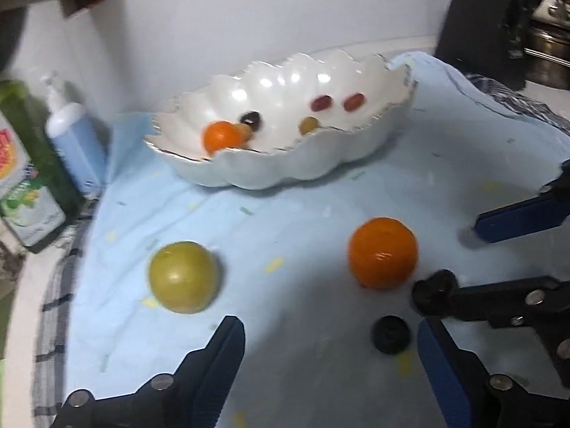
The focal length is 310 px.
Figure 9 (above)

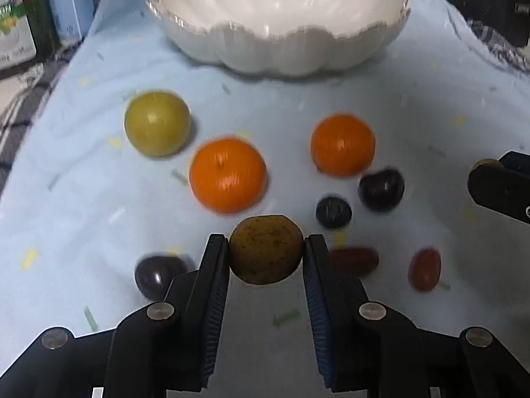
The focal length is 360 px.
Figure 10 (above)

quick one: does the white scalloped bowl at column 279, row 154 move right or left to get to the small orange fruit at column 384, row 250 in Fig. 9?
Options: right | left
right
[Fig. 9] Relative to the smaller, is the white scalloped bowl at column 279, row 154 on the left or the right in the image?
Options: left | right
left
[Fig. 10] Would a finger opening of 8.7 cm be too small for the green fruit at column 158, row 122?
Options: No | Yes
No
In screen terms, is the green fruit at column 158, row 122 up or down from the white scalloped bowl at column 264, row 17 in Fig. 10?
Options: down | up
down
